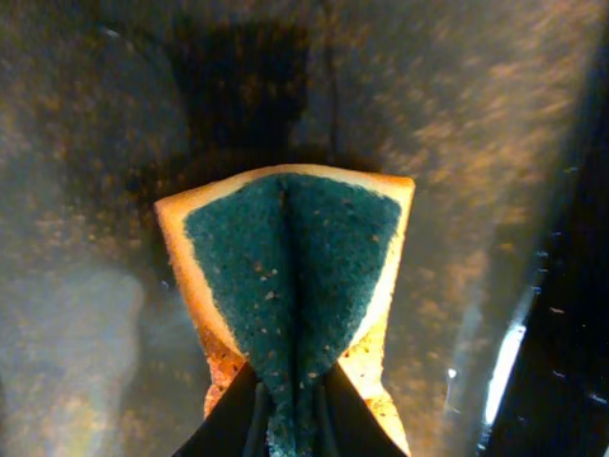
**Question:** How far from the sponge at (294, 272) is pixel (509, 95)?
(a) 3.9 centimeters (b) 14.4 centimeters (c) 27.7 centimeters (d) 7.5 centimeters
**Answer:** d

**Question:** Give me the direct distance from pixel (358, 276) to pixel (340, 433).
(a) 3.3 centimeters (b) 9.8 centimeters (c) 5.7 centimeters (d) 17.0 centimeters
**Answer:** a

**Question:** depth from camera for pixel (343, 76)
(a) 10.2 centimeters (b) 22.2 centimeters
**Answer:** a

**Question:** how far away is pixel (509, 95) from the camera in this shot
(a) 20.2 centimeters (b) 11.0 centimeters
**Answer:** b

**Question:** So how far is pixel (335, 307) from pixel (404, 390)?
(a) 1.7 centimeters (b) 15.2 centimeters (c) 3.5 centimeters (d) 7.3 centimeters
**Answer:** d

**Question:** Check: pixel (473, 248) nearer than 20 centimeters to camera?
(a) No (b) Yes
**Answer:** b

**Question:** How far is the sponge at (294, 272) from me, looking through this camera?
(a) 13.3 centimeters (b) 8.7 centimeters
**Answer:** b

